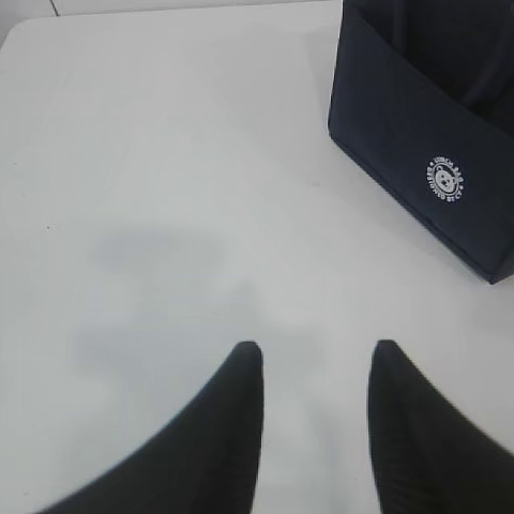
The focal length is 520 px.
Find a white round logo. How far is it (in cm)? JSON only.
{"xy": [444, 176], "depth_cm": 29.7}
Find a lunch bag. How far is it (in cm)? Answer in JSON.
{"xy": [494, 112], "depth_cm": 24.8}
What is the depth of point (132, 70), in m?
0.46
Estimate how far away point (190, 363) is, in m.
0.28
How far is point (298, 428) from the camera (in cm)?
26.4
